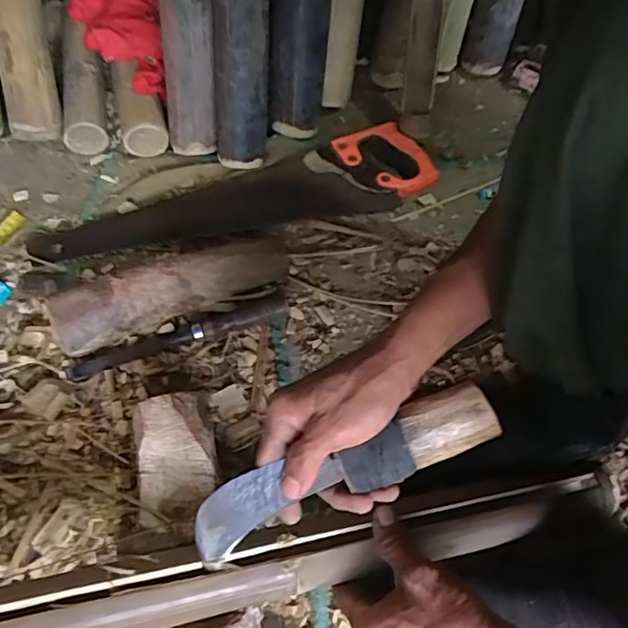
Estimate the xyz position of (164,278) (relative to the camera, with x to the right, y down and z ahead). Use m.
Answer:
(-0.153, -0.036, 0.563)

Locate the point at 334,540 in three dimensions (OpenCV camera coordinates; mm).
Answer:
(16, 180, 437)

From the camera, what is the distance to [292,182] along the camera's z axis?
2.281ft

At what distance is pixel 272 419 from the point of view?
0.39m

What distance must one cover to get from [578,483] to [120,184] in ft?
2.03

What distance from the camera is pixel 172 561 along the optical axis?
1.346ft

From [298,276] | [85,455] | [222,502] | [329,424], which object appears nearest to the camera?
[329,424]

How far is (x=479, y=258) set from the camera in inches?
15.80

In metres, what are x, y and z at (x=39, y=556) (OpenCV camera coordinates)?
(-0.239, 0.211, 0.478)

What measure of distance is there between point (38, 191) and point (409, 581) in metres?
0.62

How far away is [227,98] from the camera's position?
65.9cm

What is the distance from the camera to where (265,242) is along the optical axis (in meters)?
0.60

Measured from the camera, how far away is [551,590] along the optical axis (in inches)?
17.49

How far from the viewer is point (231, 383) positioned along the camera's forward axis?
57.7 centimetres

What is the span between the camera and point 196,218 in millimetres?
670

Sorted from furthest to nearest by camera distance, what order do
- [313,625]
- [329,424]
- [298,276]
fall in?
[298,276], [313,625], [329,424]

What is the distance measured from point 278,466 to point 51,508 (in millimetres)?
245

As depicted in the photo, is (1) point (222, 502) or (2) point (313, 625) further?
(2) point (313, 625)

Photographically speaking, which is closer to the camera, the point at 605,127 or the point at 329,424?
the point at 605,127

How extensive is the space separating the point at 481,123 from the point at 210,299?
1.600 ft

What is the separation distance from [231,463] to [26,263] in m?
0.34

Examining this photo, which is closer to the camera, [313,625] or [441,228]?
[313,625]

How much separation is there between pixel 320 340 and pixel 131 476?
238 millimetres
